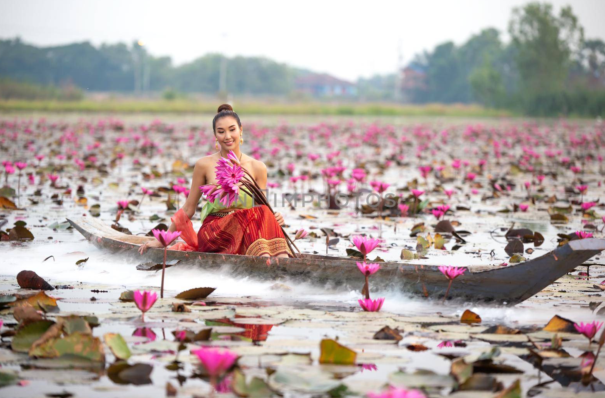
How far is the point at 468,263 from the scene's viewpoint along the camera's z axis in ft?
30.6

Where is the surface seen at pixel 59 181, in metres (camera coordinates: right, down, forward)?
(-3.15, -0.23, 18.22)

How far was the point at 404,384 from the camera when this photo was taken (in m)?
4.55

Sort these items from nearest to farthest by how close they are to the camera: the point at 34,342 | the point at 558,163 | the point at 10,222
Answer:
the point at 34,342 → the point at 10,222 → the point at 558,163

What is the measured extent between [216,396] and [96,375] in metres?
0.59

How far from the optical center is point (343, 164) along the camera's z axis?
25.9 meters

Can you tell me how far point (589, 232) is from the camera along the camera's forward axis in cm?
1161

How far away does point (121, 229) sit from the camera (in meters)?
11.1

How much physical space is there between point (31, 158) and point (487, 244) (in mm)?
14116

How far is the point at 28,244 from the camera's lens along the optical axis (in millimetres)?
10308

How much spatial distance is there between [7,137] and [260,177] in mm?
23084

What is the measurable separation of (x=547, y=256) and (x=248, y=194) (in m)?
2.55

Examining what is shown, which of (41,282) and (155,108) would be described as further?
(155,108)

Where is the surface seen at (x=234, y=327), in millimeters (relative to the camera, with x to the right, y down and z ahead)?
(-291, 549, 5993)

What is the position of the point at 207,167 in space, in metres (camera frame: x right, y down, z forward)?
(-0.60, -0.20, 8.95)

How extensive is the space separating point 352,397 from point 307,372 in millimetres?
356

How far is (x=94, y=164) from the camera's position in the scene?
847 inches

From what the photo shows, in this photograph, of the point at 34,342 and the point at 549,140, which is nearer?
the point at 34,342

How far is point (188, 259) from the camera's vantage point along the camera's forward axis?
8.32 meters

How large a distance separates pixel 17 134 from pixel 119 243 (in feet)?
81.8

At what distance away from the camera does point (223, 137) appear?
8.89 meters

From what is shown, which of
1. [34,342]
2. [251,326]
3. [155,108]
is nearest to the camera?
[34,342]

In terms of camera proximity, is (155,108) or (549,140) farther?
(155,108)
